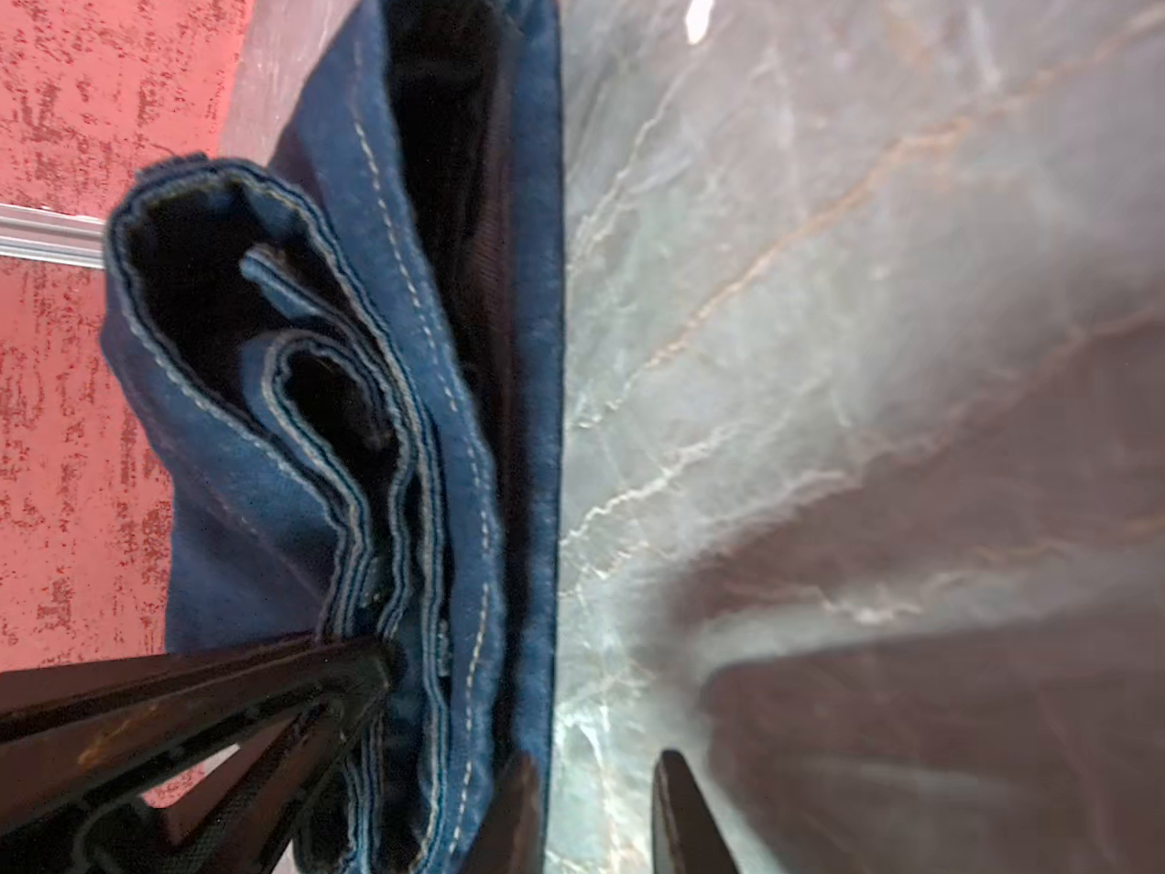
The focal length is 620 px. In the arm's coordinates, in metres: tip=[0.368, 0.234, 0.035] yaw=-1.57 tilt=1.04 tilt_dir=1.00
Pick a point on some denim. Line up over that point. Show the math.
Denim: pixel (332, 328)
Where the gripper would land: (676, 747)
Gap right in the image ≈ -0.072 m
Gap up in the image ≈ 0.073 m
Image right, in the arm's axes = (cos(yaw), sin(yaw)) = (cos(-1.57), sin(-1.57)) = (0.001, -1.000)
Image up, in the arm's axes = (-sin(yaw), cos(yaw)) = (1.000, 0.001)
Move = gap right · image right + gap up · image up = -0.072 · (0.001, -1.000) + 0.073 · (1.000, 0.001) = (0.073, 0.072) m
New position = tip + move = (0.368, 0.234) + (0.073, 0.072) = (0.441, 0.306) m
Distance to move = √(0.073² + 0.072²) = 0.103 m
Already lined up (within 0.02 m)? 0.103 ≥ 0.02, so no
